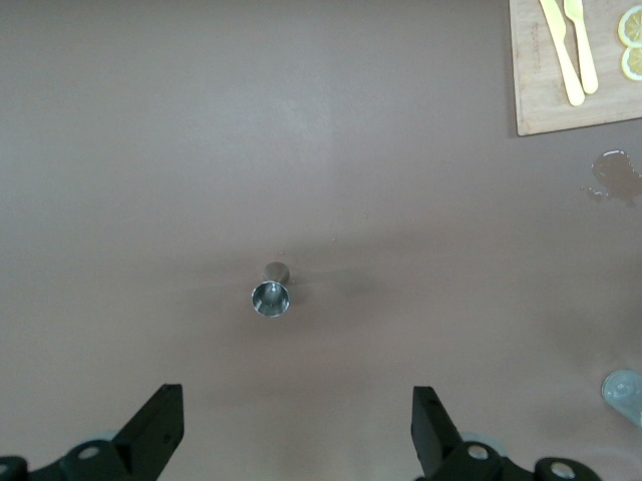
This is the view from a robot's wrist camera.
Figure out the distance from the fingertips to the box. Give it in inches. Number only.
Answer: not in view
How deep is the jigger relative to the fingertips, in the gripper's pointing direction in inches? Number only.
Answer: 13.8
